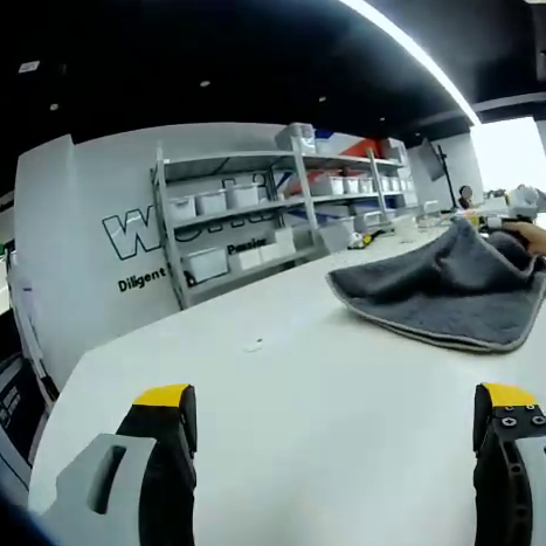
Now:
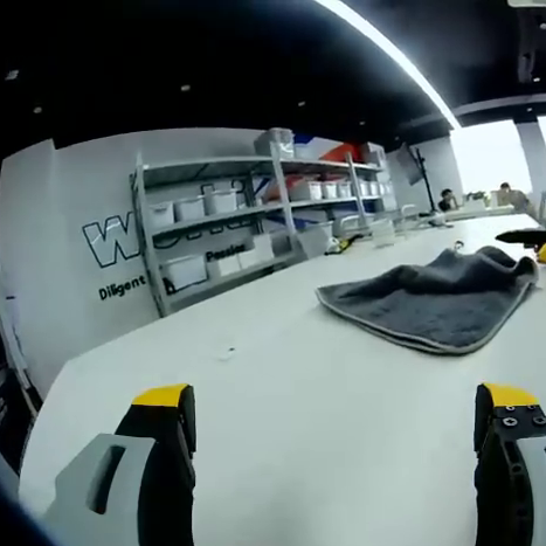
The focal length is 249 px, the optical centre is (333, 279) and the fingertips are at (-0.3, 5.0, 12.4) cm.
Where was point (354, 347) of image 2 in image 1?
[374, 345]
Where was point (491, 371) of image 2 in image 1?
[518, 370]
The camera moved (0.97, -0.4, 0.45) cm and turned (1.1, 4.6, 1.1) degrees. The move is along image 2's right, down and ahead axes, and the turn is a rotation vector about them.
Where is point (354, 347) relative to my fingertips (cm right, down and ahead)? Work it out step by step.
In image 1: (374, 345)
Lens distortion: small
Without the rotation = (374, 345) rotated by (-1.1, -4.6, -1.1) degrees = (355, 349)
Shift in y = 349 - 347 = 2 px, too small to triangulate
Depth by eye ≈ 31.5 cm
Right of the camera ≈ 2.8 cm
Down from the camera ≈ 8.9 cm
Offset = (right, down, depth) - fingertips = (2.8, 8.9, 31.5) - (-0.3, 5.0, 12.4) = (3.1, 3.9, 19.1) cm
Is that point where the fingertips would close? no
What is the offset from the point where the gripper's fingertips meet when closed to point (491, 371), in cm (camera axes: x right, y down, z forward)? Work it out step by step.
In image 1: (518, 370)
Lens distortion: too large to triangulate
Depth by eye ≈ 19.0 cm
Right of the camera ≈ 15.1 cm
Down from the camera ≈ 8.8 cm
Offset = (right, down, depth) - fingertips = (15.1, 8.8, 19.0) - (-0.3, 5.0, 12.4) = (15.4, 3.8, 6.6) cm
Is that point where the fingertips would close? no
